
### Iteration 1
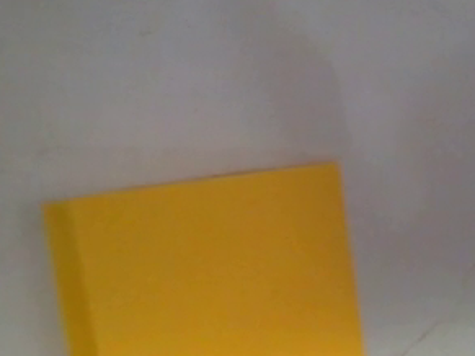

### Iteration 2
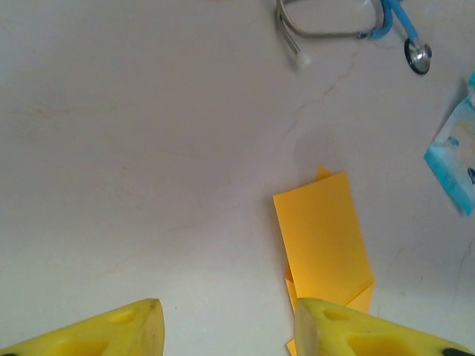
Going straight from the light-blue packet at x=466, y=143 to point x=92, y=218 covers 43 centimetres.
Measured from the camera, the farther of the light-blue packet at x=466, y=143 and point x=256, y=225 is the light-blue packet at x=466, y=143.
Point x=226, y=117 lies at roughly 24 centimetres from the camera.
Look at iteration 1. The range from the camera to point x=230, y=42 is 19 centimetres.
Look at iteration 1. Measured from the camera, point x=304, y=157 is 21 centimetres away.
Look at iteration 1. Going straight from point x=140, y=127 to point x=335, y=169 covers 7 centimetres.
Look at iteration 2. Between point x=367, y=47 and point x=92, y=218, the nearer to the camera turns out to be point x=92, y=218.
